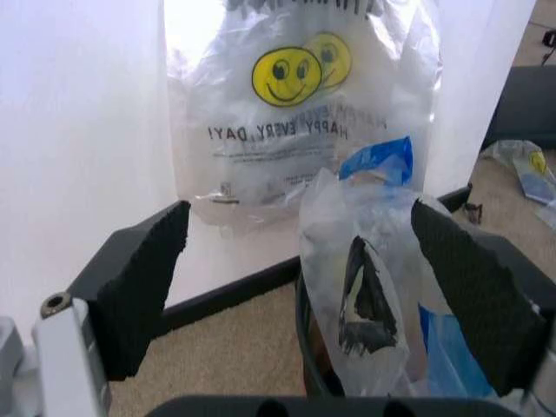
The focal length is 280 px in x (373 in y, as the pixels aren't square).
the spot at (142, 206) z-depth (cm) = 43.2
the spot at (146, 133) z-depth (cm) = 38.6
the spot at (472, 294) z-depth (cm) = 8.8
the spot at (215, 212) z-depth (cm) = 41.0
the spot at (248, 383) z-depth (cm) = 51.8
